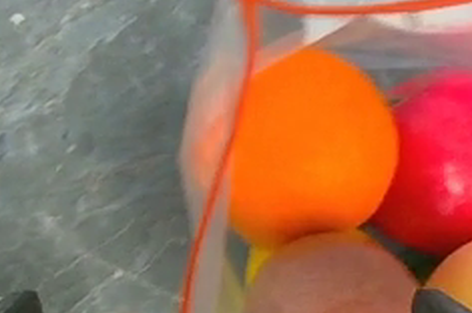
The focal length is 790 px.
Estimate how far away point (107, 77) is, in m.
0.408
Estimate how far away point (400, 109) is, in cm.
32.2
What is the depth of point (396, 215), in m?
0.320
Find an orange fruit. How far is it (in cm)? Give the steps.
Location: (314, 147)
Edge pixels: (234, 144), (396, 150)
Apparent size = sqrt((396 - 234)**2 + (150 - 144)**2) = 162 px
Real size ~ 6.0 cm
Distance = focal length * real size / apparent size = 790 * 6.0 / 162 = 29.3 cm
